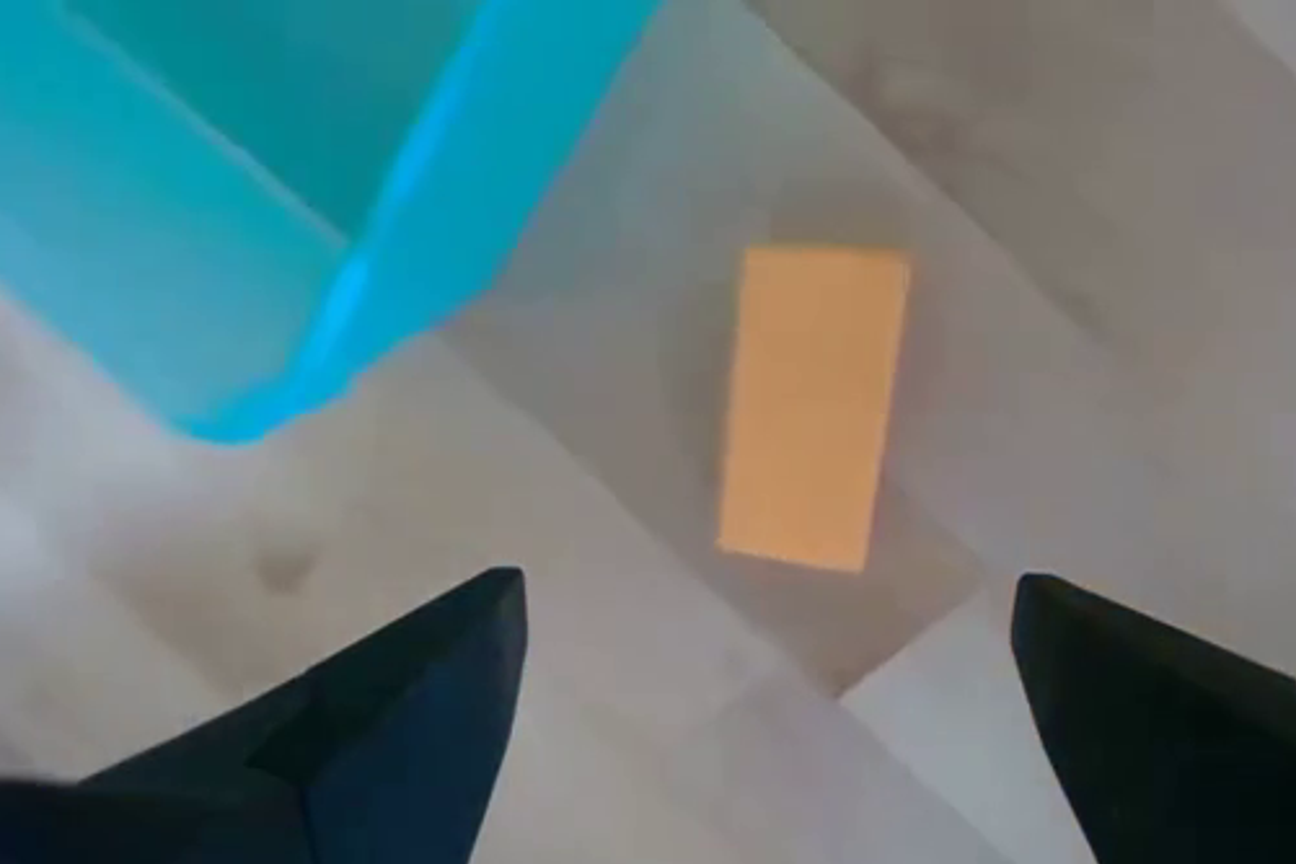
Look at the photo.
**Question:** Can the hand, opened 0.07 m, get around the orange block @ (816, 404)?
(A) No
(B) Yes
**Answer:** B

